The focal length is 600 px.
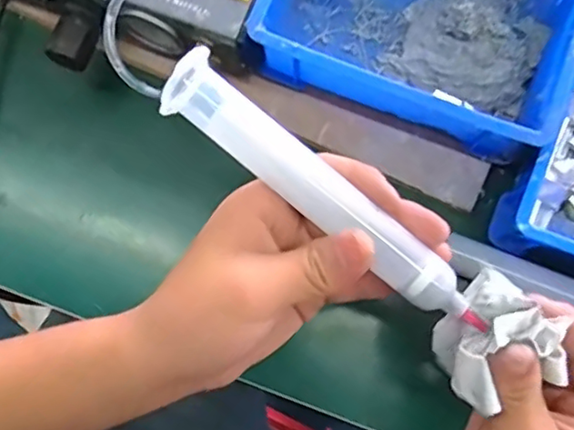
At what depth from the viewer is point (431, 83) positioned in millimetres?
415

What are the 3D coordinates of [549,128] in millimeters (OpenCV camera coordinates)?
(156, -51, 356)

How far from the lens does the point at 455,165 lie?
41.4cm

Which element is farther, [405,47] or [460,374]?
[405,47]

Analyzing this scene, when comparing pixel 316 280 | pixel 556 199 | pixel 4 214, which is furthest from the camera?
pixel 4 214

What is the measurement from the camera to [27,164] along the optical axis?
435mm

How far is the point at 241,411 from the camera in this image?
578mm

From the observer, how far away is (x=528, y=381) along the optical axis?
0.274m

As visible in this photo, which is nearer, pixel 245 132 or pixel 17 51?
pixel 245 132

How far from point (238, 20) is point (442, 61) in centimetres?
14.1

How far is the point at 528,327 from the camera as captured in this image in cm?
26.8

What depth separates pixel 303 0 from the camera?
435 millimetres

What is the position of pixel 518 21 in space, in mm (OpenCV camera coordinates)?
(163, -136, 422)

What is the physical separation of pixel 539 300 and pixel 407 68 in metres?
0.204

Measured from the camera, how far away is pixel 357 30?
42.9 centimetres

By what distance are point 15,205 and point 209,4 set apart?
0.199 m

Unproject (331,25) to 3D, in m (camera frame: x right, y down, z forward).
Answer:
(0.032, -0.135, 0.429)

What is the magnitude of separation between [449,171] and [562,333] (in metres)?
0.166

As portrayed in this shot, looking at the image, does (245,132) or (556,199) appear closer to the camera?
(245,132)

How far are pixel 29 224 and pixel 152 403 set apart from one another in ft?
0.601

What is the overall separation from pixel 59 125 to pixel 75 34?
7.5 cm

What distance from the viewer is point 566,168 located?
391 mm

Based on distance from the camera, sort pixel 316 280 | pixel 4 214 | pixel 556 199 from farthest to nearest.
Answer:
pixel 4 214, pixel 556 199, pixel 316 280
